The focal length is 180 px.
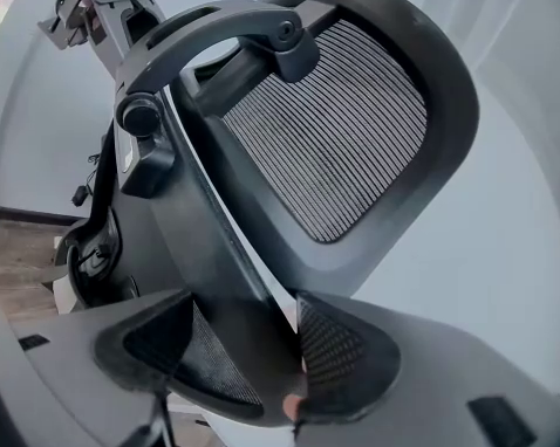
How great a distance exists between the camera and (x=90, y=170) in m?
0.425

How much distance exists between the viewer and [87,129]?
323 millimetres

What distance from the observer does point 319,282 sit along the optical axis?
0.108m

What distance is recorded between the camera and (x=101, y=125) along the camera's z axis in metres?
0.352

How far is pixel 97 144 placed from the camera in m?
0.386

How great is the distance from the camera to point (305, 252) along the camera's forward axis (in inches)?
4.27

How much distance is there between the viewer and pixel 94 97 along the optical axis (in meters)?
0.272

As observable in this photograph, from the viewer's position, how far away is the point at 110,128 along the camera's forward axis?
0.207m

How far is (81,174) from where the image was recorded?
16.29 inches
